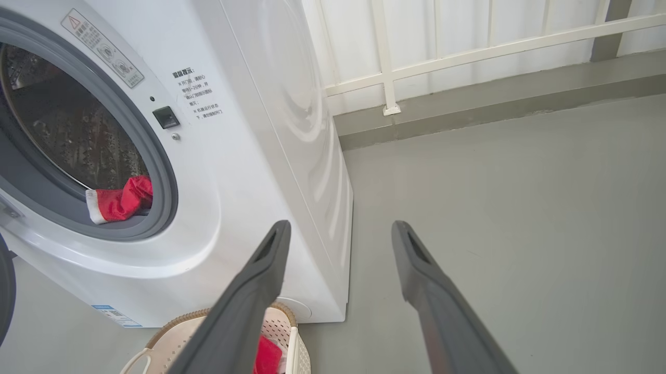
The spot at pixel column 110, row 137 and the spot at pixel column 565, row 283: which is further from the camera?
The spot at pixel column 110, row 137 is further away.
Estimate, in the real 3D scene, the distance from the spot at pixel column 110, row 137 to the spot at pixel column 265, row 253.
Somewhere around 70.4 cm.
Which sits closer to the camera, the spot at pixel column 501, row 106 or the spot at pixel column 265, row 253, in this frame?
The spot at pixel column 265, row 253 is nearer.
I want to know how far the spot at pixel column 363, row 324 is from the camera.
That's 50.8 cm.
What is the depth value of the spot at pixel column 285, row 147?
34.1 cm, roughly.
